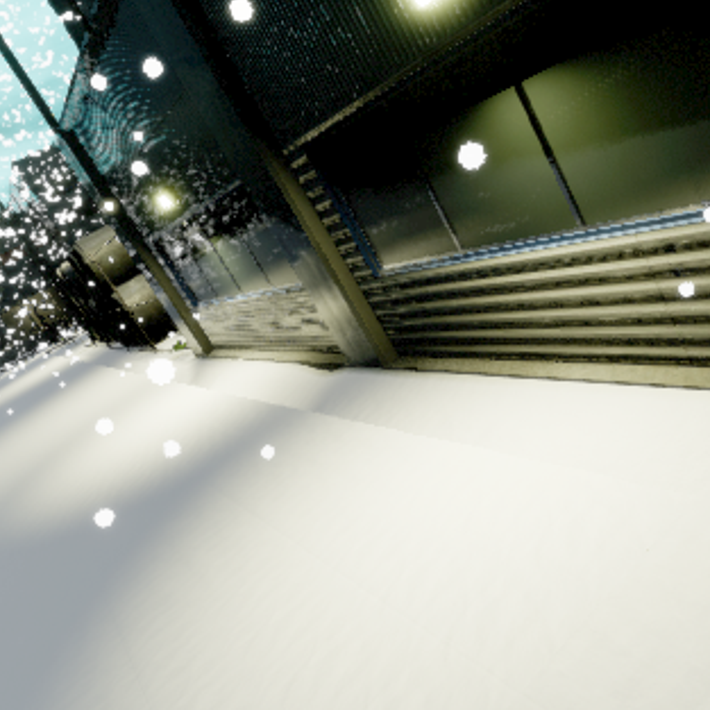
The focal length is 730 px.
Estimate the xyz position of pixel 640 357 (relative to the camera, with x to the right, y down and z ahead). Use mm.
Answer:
(2021, 9, 4940)

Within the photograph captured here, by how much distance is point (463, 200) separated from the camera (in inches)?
228

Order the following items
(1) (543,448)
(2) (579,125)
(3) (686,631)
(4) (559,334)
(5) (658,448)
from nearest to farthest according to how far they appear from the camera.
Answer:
(3) (686,631) → (5) (658,448) → (2) (579,125) → (1) (543,448) → (4) (559,334)

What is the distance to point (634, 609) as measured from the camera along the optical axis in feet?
9.58

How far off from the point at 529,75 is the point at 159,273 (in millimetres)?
11629

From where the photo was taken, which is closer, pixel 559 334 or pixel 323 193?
pixel 559 334

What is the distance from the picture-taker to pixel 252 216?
32.0ft

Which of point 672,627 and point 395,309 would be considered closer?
point 672,627

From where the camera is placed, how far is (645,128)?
3.99 meters

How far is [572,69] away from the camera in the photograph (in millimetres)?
4174

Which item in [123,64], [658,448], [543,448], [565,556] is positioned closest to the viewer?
[565,556]

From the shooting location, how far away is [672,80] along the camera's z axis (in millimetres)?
3689

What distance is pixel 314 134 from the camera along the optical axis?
22.5ft

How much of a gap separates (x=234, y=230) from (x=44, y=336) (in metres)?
65.3

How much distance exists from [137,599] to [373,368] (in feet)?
12.2

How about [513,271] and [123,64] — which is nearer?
[513,271]

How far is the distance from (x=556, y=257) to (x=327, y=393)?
4.18 m

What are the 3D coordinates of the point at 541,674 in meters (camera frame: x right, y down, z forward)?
(0.76, 1.28, 2.88)

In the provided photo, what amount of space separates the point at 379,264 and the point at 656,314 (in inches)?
137

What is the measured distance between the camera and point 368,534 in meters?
4.69

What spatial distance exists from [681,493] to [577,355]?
2.26m

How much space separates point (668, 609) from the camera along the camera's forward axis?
283cm

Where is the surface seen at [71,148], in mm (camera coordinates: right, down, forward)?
(-5313, -3946, 14292)
